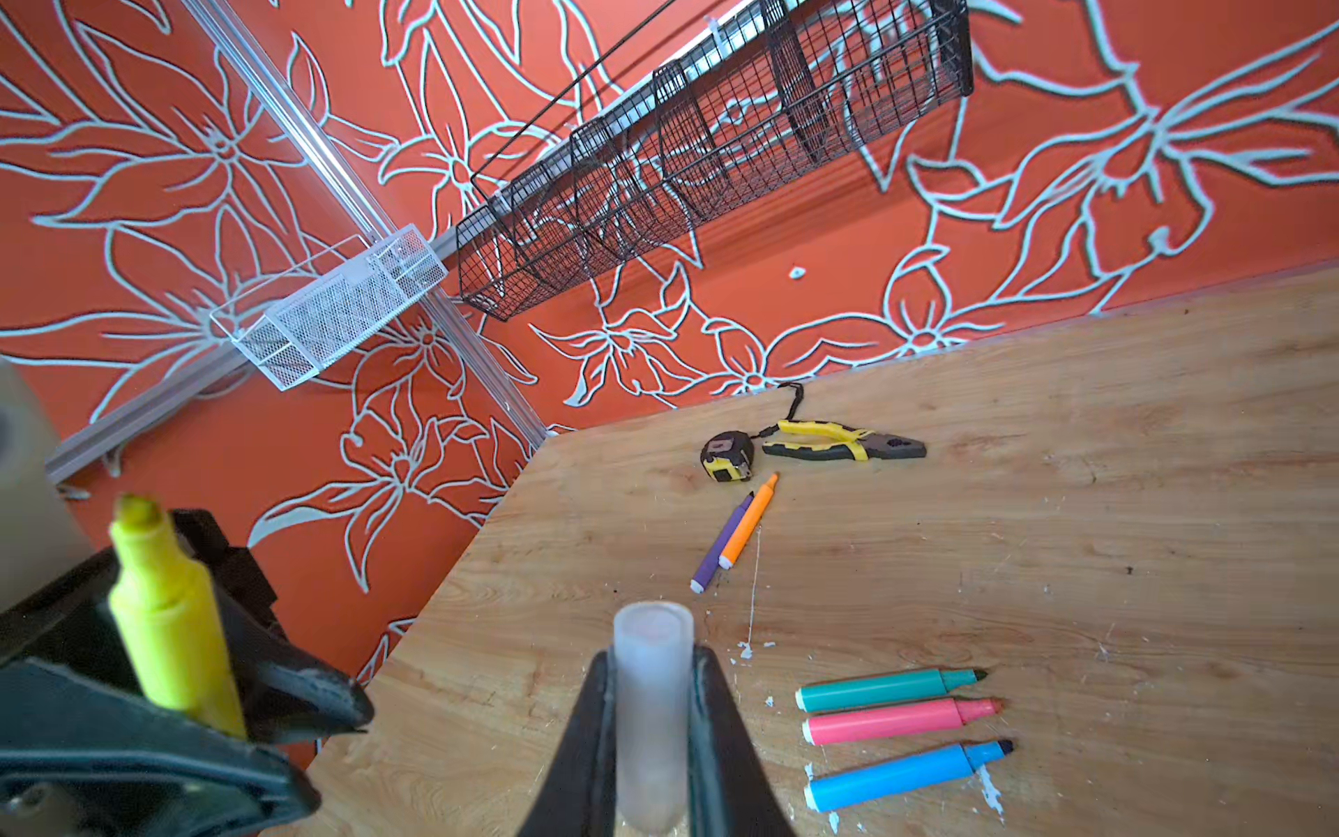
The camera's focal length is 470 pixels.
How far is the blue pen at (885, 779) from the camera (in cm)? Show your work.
Actual size: about 12.3 cm
Edge pixels: (806, 799), (1013, 748)
Size in pixels = sqrt((1013 - 806)^2 + (799 - 748)^2) = 213 px
Depth = focal length * actual size / size in pixels = 470 * 12.3 / 213 = 27.1 cm
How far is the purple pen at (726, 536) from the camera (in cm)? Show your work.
Actual size: about 12.3 cm
Edge pixels: (694, 591), (753, 492)
Size in pixels = sqrt((753 - 694)^2 + (591 - 492)^2) = 115 px
Depth = focal length * actual size / size in pixels = 470 * 12.3 / 115 = 50.3 cm
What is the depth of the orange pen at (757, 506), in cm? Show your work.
Actual size: about 12.0 cm
Edge pixels: (722, 567), (777, 473)
Size in pixels = sqrt((777 - 722)^2 + (567 - 473)^2) = 109 px
Depth = focal length * actual size / size in pixels = 470 * 12.0 / 109 = 51.7 cm
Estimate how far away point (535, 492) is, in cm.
82.5
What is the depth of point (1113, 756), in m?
0.25
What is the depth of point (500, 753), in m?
0.46
